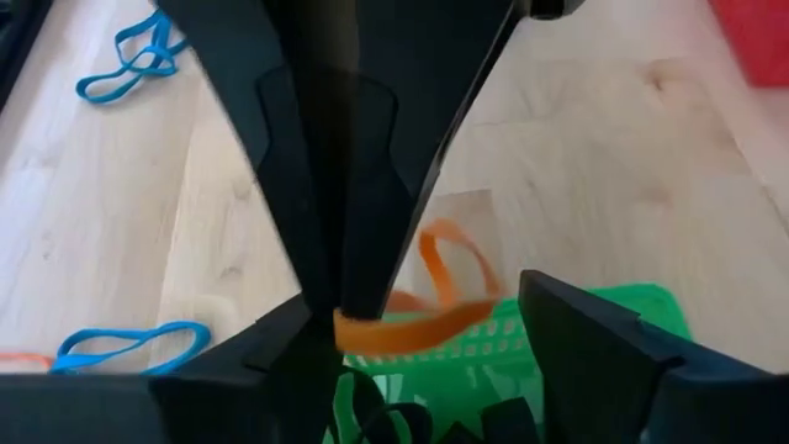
If the gripper moves 0.021m in the direction it points, is it still short of the green basket located at (477, 371), or not?
A: Yes
B: No
Answer: A: Yes
The red basket located at (757, 45), left or right of the fingertips, and how much?
A: left: 0.188m
B: right: 0.188m
Answer: B: right: 0.188m
how much further forward from the gripper tips to the red basket located at (757, 45)
A: 0.143m
B: 0.301m
C: 0.630m
D: 1.321m
Answer: A: 0.143m
Before grasping the green basket located at (477, 371), does the gripper need to go left?
A: No
B: Yes
Answer: A: No
